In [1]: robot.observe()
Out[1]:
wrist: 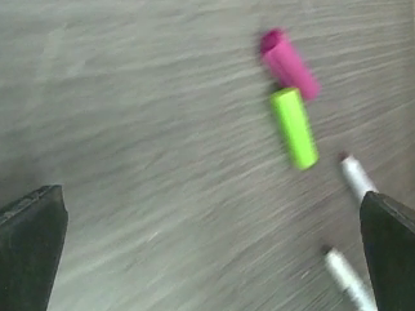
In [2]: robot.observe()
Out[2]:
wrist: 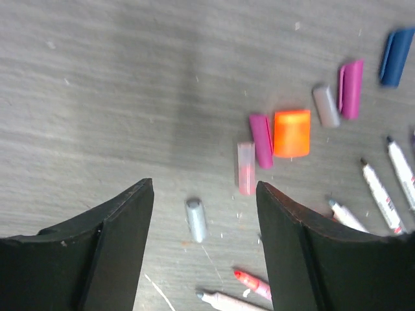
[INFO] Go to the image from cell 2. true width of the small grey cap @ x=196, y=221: 1.4 cm
